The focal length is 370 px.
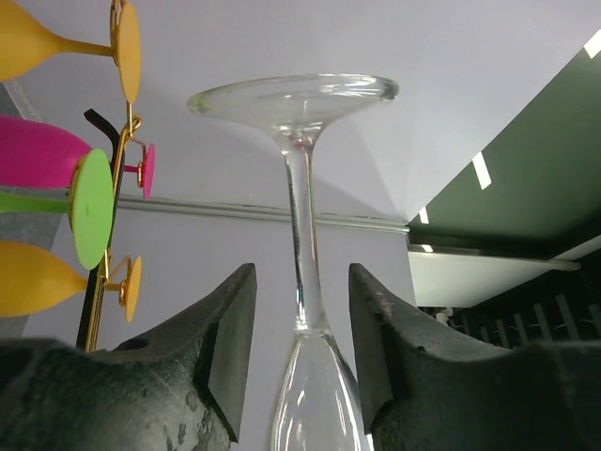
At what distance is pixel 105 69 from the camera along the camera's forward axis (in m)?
0.597

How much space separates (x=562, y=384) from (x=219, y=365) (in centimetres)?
6.8

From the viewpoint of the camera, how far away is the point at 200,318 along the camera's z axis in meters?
0.091

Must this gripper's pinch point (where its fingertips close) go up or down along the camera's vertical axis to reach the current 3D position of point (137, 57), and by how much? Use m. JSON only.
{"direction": "up", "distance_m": 0.165}

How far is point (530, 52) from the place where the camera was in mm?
607

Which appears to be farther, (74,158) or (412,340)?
(74,158)

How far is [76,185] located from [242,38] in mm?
451

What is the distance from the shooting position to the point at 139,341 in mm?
77

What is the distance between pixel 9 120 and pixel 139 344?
0.470m

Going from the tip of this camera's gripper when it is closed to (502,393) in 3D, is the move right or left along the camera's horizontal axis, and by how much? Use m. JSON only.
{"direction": "right", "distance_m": 0.023}

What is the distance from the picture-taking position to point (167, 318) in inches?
33.90

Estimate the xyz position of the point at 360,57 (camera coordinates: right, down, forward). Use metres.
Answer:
(0.089, -0.276, 0.603)

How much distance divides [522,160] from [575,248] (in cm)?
89.2

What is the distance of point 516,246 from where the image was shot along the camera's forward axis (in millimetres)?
1787

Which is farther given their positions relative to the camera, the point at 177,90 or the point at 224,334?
the point at 177,90

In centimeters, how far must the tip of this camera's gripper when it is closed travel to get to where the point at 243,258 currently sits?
84.6

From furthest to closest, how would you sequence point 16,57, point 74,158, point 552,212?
1. point 552,212
2. point 74,158
3. point 16,57

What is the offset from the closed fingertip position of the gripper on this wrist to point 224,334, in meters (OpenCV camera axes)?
(-0.017, 0.007, -0.060)

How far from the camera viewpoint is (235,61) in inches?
23.51

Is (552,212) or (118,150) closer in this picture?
(118,150)

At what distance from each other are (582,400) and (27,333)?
39.15 inches

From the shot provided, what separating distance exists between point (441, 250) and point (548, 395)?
1.649m

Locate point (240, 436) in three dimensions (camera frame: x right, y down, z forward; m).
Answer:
(-0.143, 0.462, 0.794)

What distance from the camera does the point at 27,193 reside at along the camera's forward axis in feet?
2.306

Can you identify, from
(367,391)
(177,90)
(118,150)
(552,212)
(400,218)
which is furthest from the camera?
(552,212)

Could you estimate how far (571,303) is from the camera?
1836 millimetres

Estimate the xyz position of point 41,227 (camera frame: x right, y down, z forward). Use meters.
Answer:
(-0.562, 0.006, 0.770)
